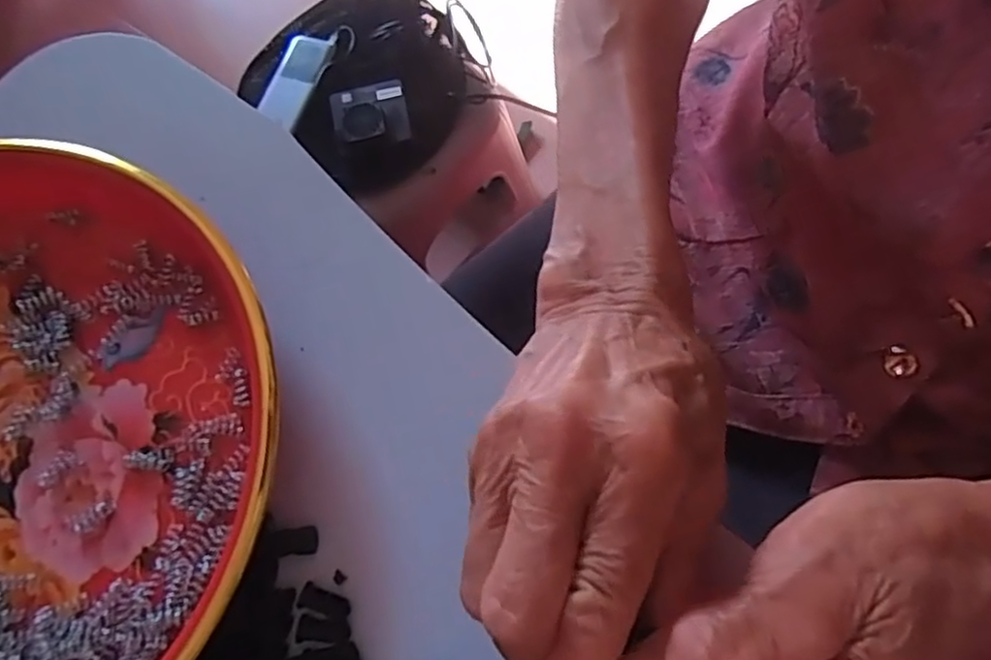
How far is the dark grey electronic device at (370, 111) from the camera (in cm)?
70.0
